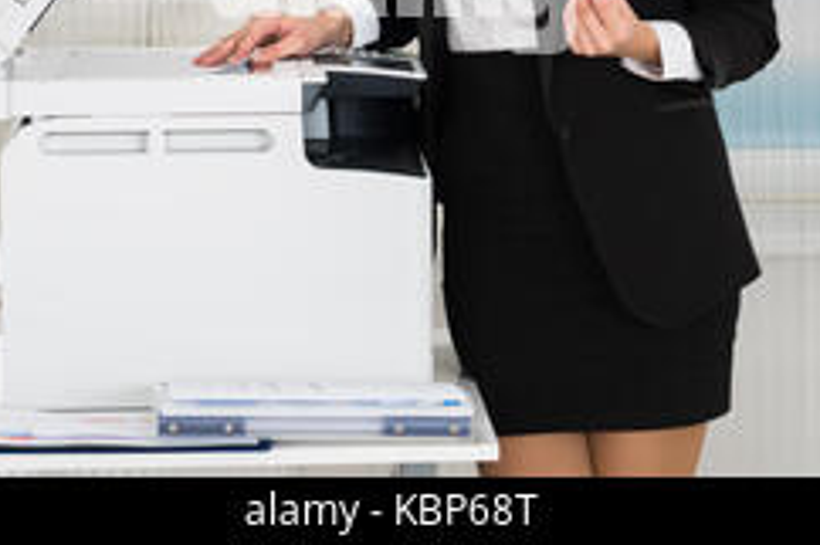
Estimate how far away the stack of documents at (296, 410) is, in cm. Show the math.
Endpoints: (153, 414), (476, 410)
Real span ≈ 31.7 cm
Span in pixels = √((476 − 153)² + (414 − 410)²) = 323 px
Focal length ≈ 3590 px
Depth = focal length × real span ÷ span in pixels = 3590 × 31.7 ÷ 323 = 352.3 cm
